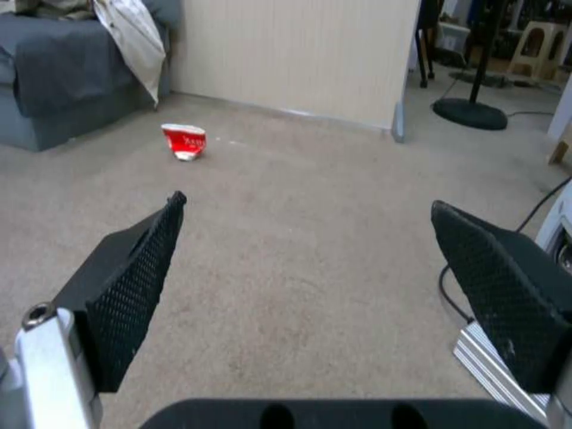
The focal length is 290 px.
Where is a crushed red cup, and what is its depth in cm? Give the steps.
Pixel: (187, 139)
Edges: (167, 141), (205, 144)
Size in the image = sqrt((205 - 167)^2 + (144 - 141)^2) = 38 px
Actual size ≈ 13.5 cm
Distance = focal length * actual size / size in the image = 290 * 13.5 / 38 = 103.0 cm
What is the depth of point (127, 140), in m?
1.077
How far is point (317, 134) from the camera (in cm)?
124.4
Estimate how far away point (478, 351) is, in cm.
47.9
